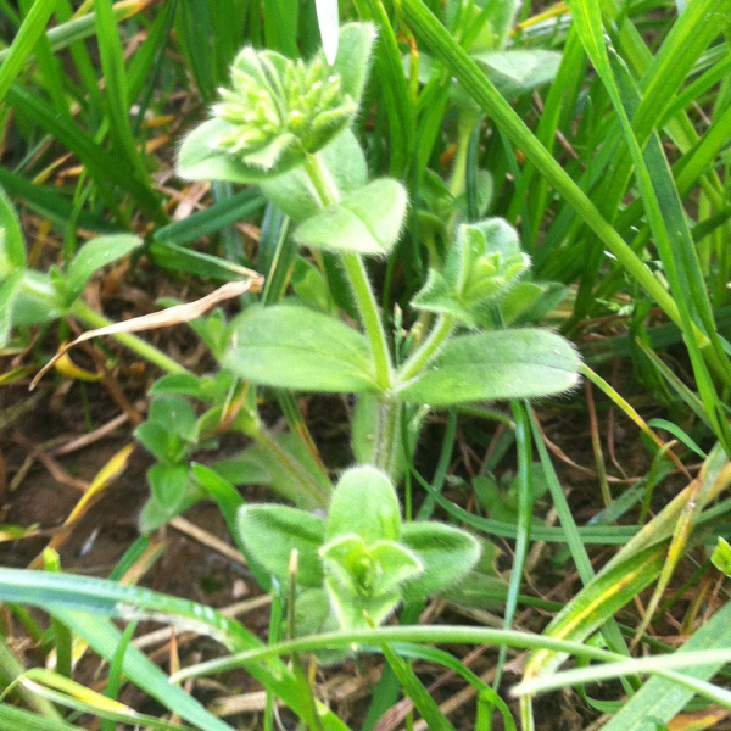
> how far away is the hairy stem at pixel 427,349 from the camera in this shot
about 14.1 centimeters
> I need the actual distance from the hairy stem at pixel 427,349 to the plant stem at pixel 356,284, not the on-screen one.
about 1.2 centimeters
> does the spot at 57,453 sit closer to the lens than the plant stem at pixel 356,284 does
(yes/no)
no
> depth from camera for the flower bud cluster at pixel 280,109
about 12.9 centimeters
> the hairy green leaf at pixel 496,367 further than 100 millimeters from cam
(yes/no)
yes
